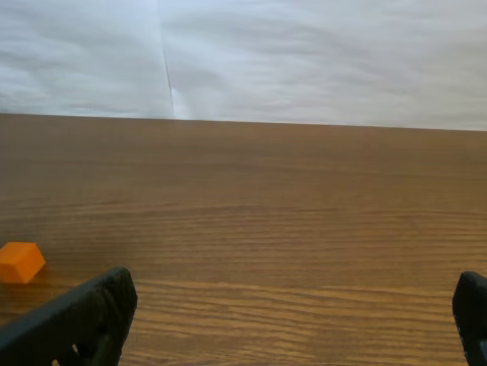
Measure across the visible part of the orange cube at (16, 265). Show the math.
Physical span ≈ 3.7 cm
Endpoints: (16, 242), (16, 283)
Span in the image = 283 − 242 = 41 px
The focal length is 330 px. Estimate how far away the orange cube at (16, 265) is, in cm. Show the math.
Depth = focal length × physical span / span in the image = 330 × 3.7 / 41 = 29.8 cm
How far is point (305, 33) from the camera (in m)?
0.546
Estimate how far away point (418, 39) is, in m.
0.546
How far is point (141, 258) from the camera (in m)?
0.335
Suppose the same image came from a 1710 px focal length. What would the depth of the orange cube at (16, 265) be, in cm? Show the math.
Depth = focal length × physical span / span in the image = 1710 × 3.7 / 41 = 154.3 cm
